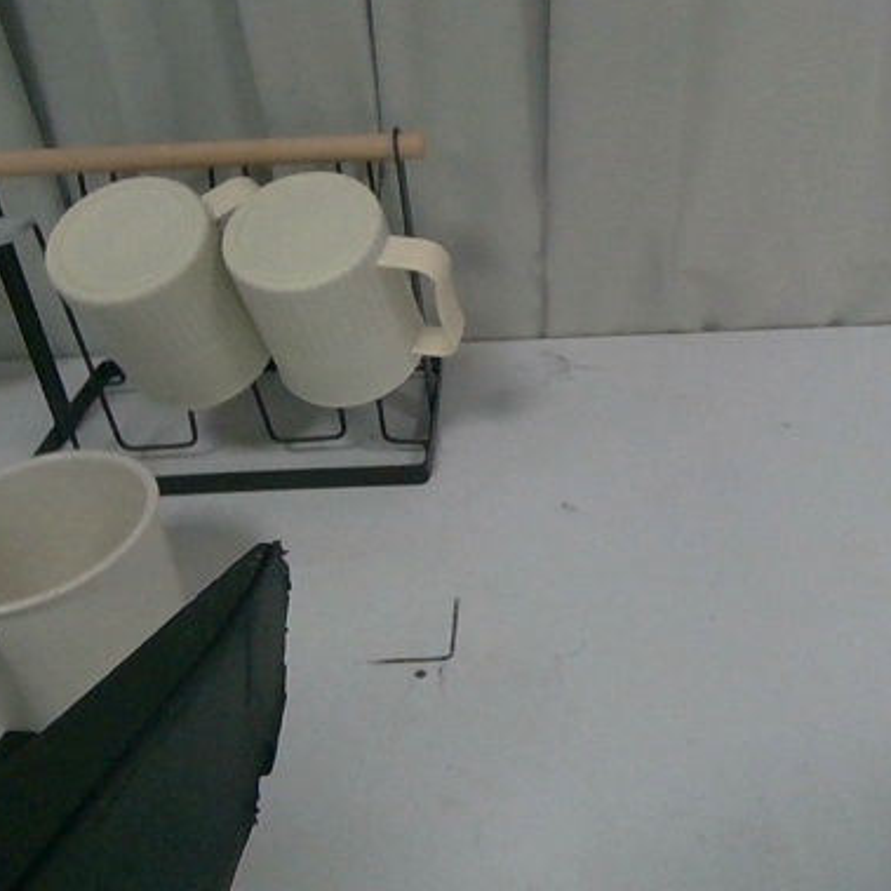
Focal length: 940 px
From the wrist camera view, how far is the small white mug at (50, 560) from the fingertips?
(a) 405 mm (b) 187 mm
-> a
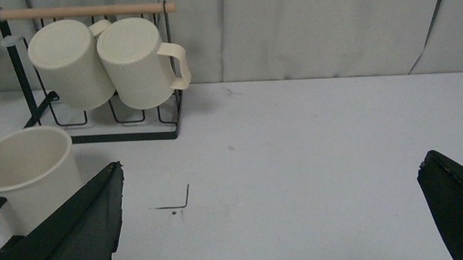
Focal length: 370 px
From the wrist camera view, how far is the cup at (60, 50) from the fingertips?
(a) 112 mm (b) 384 mm (c) 254 mm (d) 169 mm
-> b
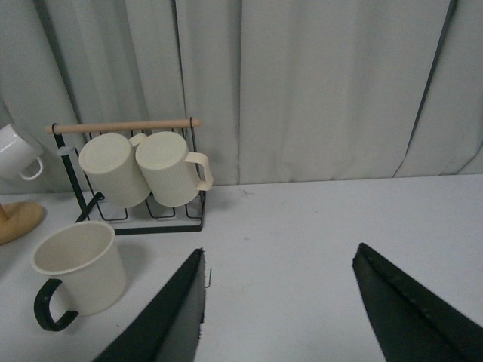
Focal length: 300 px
From the wrist camera view, how far is the cup at (79, 258) from the fingertips?
(a) 406 mm (b) 817 mm (c) 1640 mm
-> a
